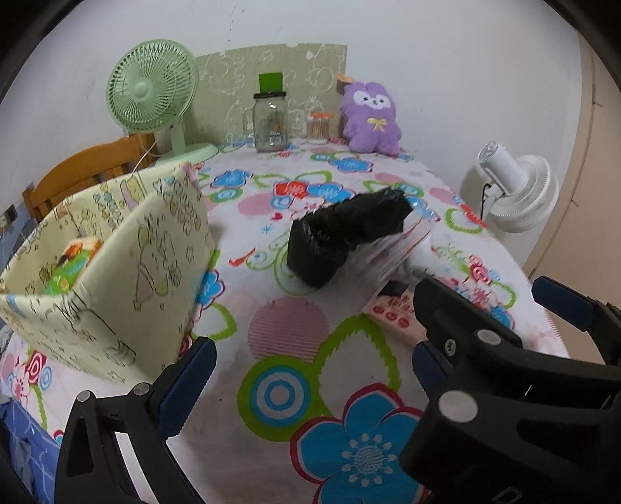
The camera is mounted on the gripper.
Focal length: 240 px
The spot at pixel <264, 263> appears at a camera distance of 8 in.
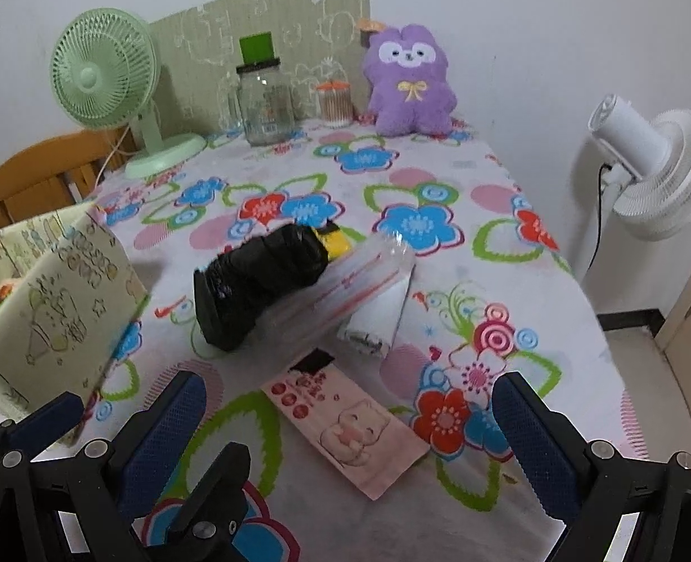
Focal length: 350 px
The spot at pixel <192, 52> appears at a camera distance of 21 in.
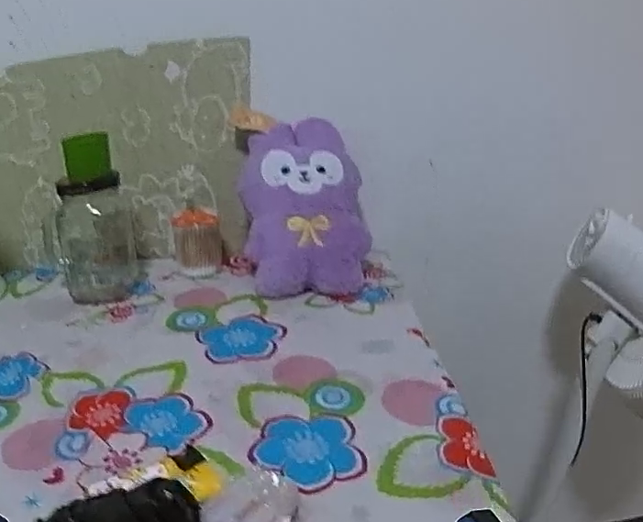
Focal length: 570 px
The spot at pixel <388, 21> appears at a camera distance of 26 in.
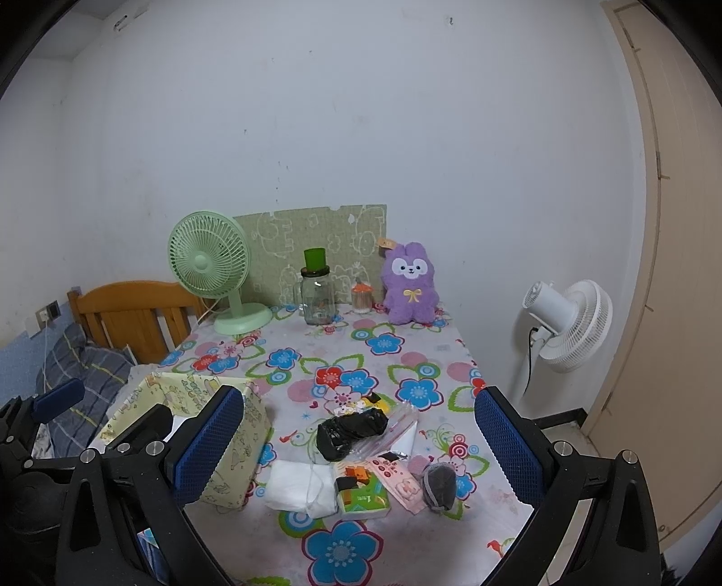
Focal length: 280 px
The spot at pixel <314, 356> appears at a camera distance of 22 in.
